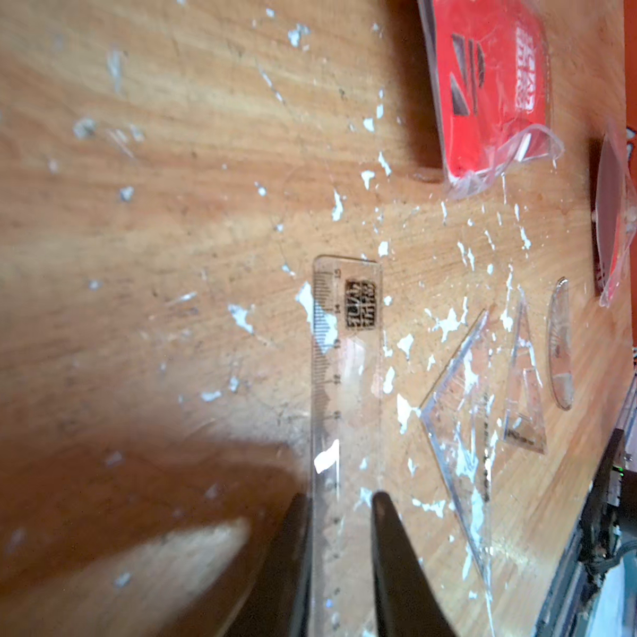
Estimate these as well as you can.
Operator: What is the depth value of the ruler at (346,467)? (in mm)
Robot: 111 mm
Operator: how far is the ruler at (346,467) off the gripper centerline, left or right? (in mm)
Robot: 2 mm to the right
